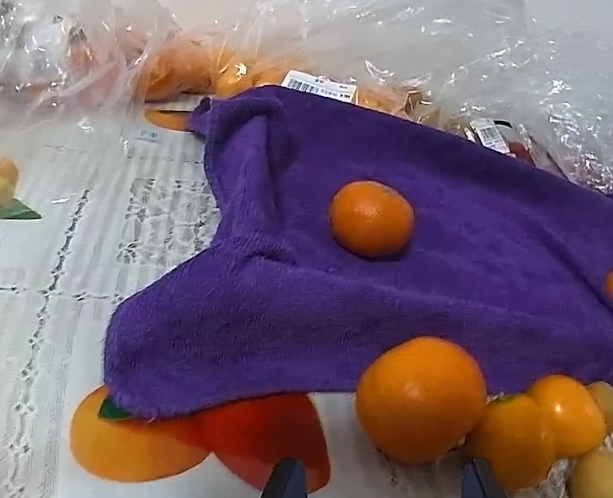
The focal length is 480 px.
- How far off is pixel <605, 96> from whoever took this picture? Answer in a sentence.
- It's about 39.2 centimetres away.
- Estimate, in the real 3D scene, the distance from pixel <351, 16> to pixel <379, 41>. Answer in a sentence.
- My estimate is 3.5 centimetres.
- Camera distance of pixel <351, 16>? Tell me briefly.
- Around 40.0 centimetres.
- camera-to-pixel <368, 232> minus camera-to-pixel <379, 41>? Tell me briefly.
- Roughly -18.4 centimetres.
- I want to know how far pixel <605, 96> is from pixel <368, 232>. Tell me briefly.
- Best guess: 34.2 centimetres.
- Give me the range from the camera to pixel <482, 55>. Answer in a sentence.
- I'd estimate 42.0 centimetres.
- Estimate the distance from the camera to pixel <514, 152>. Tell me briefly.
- Close to 40.6 centimetres.
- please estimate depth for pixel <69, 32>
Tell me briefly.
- Maybe 26.5 centimetres.
